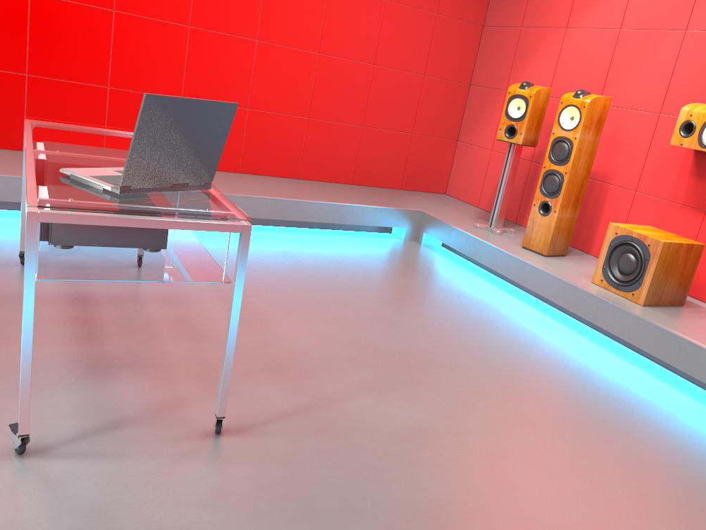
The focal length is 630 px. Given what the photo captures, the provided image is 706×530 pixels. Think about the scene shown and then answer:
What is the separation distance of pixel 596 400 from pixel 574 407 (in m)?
0.17

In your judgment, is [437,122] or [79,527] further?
[437,122]

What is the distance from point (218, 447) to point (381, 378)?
2.70 feet

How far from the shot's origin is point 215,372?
7.54ft

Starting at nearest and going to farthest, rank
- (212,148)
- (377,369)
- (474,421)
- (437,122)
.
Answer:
(212,148), (474,421), (377,369), (437,122)

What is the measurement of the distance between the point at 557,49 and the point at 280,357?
11.4 ft

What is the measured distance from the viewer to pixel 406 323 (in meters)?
3.15

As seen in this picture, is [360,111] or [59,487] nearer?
[59,487]

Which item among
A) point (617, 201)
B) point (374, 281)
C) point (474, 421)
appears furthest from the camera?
point (617, 201)

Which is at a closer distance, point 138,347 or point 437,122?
point 138,347

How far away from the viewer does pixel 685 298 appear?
346 cm

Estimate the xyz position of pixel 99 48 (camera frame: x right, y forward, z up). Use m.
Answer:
(-1.70, 4.21, 1.45)

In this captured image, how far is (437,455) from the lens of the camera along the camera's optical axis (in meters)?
2.04

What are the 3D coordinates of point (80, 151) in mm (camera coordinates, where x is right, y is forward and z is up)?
(-961, 2216, 402)

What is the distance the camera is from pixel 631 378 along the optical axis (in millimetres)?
2979

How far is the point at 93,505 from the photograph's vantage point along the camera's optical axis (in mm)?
1542

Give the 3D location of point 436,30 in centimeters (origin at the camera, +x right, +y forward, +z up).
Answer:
(70, 527, 197)

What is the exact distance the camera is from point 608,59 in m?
4.29

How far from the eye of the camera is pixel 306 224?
15.3ft

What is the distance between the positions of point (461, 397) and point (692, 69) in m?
2.66

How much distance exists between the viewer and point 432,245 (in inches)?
192

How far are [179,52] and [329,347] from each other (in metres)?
2.79

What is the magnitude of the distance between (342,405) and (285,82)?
327 cm
